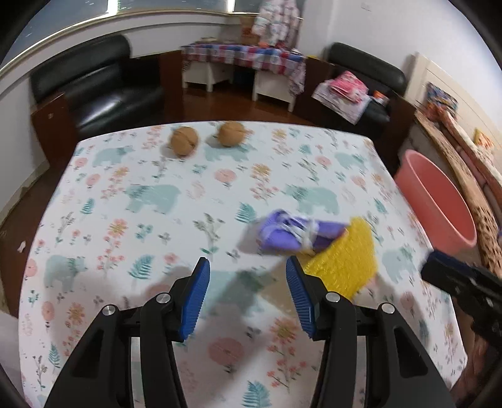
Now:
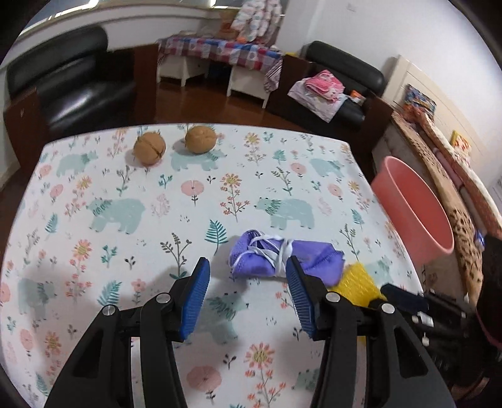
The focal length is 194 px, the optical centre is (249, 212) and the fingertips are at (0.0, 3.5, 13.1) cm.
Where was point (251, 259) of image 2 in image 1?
[279, 237]
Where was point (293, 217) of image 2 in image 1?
[319, 203]
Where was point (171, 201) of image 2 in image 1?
[205, 187]
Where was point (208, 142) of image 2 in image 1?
[238, 136]
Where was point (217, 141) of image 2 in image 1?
[247, 136]
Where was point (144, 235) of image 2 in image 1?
[179, 215]
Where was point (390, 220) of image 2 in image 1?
[412, 211]
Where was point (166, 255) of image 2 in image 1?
[200, 232]
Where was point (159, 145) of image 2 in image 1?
[194, 138]
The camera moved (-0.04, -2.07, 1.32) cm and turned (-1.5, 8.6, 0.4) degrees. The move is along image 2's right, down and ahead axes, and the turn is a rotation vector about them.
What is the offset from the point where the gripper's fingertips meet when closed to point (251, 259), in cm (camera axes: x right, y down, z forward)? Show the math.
In image 1: (279, 237)
Lens distortion: too large to triangulate
Depth by eye ≈ 13.5 cm
Right of the camera = (x − centre x) × depth ÷ focal length = (251 − 249) × 13.5 ÷ 194 = 0.1 cm
Down from the camera = (y − centre y) × depth ÷ focal length = (259 − 212) × 13.5 ÷ 194 = 3.3 cm
Offset = (right, down, depth) − fingertips = (0.1, 3.3, 13.5) − (0.0, 3.5, 13.1) = (0.1, -0.2, 0.4) cm
Between the fingers? yes
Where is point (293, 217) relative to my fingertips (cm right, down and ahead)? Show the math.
In image 1: (319, 203)
Lens distortion: small
Without the rotation = (319, 203) rotated by (1.5, -8.6, -0.4) degrees = (288, 198)
Disparity in y = 198 − 217 = -19 px
Pixels from centre = 198 − 212 = -14 px
Depth = (focal length × move down − pixels from centre × move ahead) ÷ disparity = (194 × (-2.07) − (-14) × 1.32) ÷ (-19) = (-401.58 − (-18.48)) ÷ (-19) = -383.1 ÷ (-19) = 20.2 cm
Right of the camera = (x − centre x) × depth ÷ focal length = (293 − 249) × 20.2 ÷ 194 = 4.6 cm
Down from the camera = (y − centre y) × depth ÷ focal length = (217 − 212) × 20.2 ÷ 194 = 0.5 cm
Offset = (right, down, depth) − fingertips = (4.6, 0.5, 20.2) − (0.0, 3.5, 13.1) = (4.6, -3.0, 7.1) cm
Between the fingers? no
